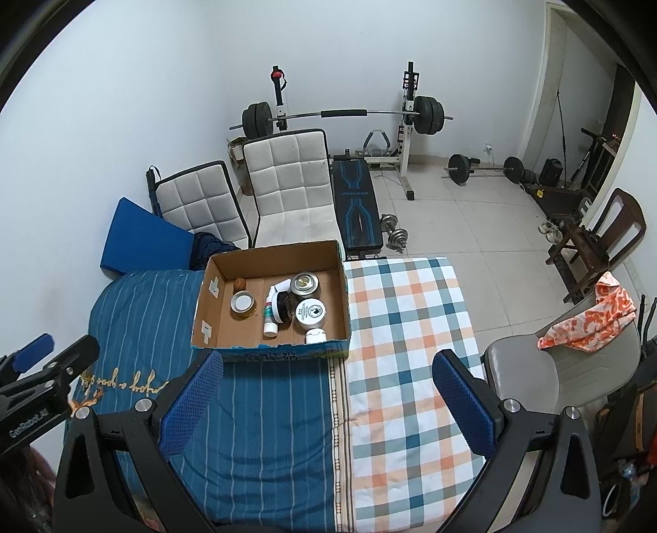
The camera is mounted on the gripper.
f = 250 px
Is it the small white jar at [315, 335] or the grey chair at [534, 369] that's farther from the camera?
the grey chair

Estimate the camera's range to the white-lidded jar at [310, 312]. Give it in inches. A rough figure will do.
22 inches

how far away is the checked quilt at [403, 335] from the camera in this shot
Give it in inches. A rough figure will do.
22 inches

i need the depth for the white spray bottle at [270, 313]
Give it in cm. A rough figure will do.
57 centimeters

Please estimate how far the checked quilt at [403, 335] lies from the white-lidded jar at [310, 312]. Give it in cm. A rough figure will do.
22 centimeters

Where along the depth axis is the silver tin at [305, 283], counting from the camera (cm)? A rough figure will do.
58 centimeters

